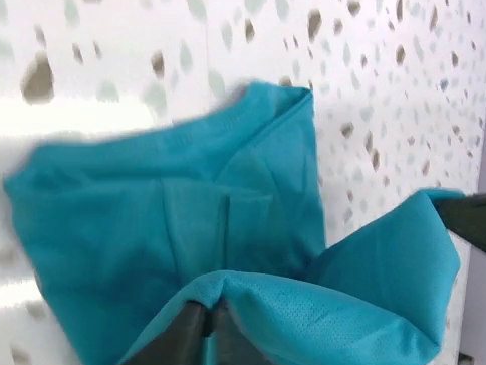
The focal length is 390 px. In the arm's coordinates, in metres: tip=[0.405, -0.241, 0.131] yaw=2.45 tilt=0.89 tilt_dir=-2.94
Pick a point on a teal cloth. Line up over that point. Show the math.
Teal cloth: at (201, 210)
Spot straight below the gripper: (102, 250)
Offset right in the picture ≈ 0.069 m
Offset up in the picture ≈ 0.018 m
Picture right, in the arm's axes = (cos(yaw), sin(yaw)) = (cos(2.45), sin(2.45)) = (-0.770, 0.638)
Picture up, in the arm's axes = (-sin(yaw), cos(yaw)) = (-0.638, -0.770)
Move = offset right × picture right + offset up × picture up = 0.069 × (-0.770, 0.638) + 0.018 × (-0.638, -0.770) = (-0.065, 0.030) m
Goal = tip + move = (0.405, -0.241) + (-0.065, 0.030) = (0.340, -0.211) m
Length of the move = √((-0.065)² + 0.030²) = 0.072 m
Lined up already (within 0.02 m)? 0.072 ≥ 0.02, so no
